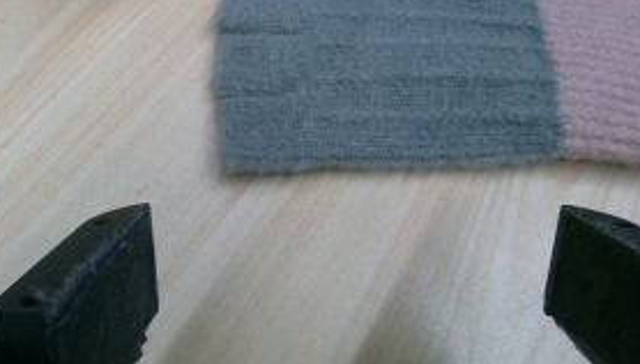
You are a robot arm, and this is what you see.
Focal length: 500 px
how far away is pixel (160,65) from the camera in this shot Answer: 15.1 centimetres
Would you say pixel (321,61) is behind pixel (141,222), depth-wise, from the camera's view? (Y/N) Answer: Y
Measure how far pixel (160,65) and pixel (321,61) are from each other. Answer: 4.9 centimetres
